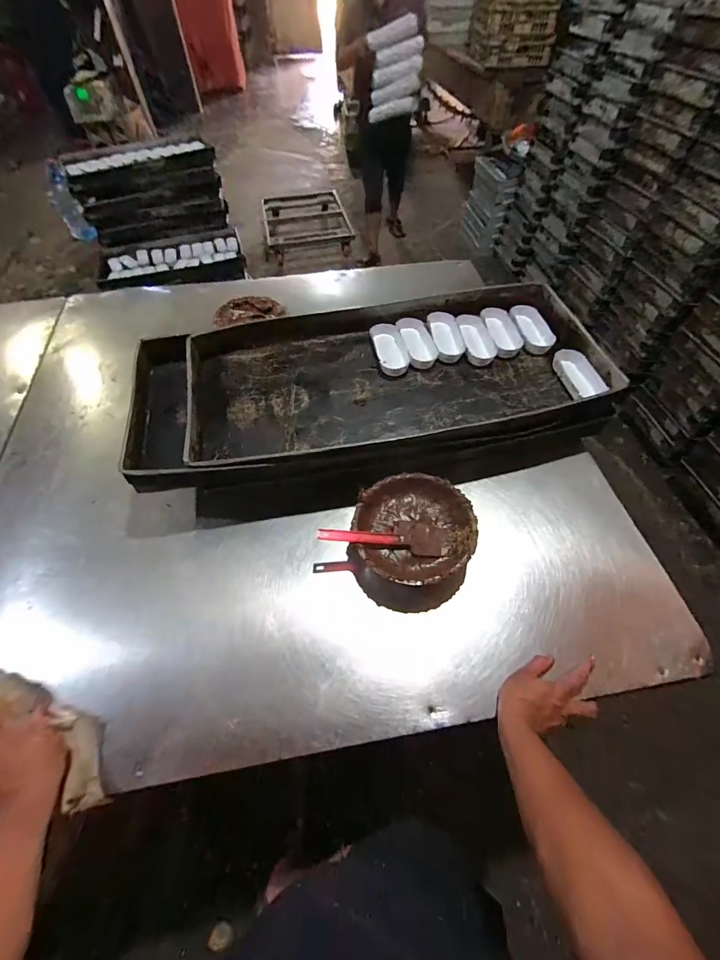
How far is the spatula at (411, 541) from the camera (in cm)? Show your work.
Opposite edges: (317, 530), (447, 552)
Real size ~ 22.2 cm
Size in pixels = sqrt((447 - 317)**2 + (552 - 530)**2) = 132 px
Focal length ~ 390 px
Distance from the camera = focal length * real size / size in pixels = 390 * 22.2 / 132 = 65.6 cm
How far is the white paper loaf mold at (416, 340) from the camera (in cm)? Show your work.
Opposite edges: (408, 318), (428, 369)
Real size ~ 12.2 cm
Size in pixels = sqrt((428 - 408)**2 + (369 - 318)**2) = 55 px
Distance from the camera = focal length * real size / size in pixels = 390 * 12.2 / 55 = 86.5 cm
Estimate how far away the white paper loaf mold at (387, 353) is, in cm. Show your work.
Opposite edges: (382, 323), (398, 377)
Real size ~ 12.1 cm
Size in pixels = sqrt((398 - 382)**2 + (377 - 323)**2) = 56 px
Distance from the camera = focal length * real size / size in pixels = 390 * 12.1 / 56 = 84.3 cm
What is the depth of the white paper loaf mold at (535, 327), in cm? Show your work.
Opposite edges: (514, 306), (546, 353)
Real size ~ 13.0 cm
Size in pixels = sqrt((546 - 514)**2 + (353 - 306)**2) = 57 px
Distance from the camera = focal length * real size / size in pixels = 390 * 13.0 / 57 = 88.9 cm
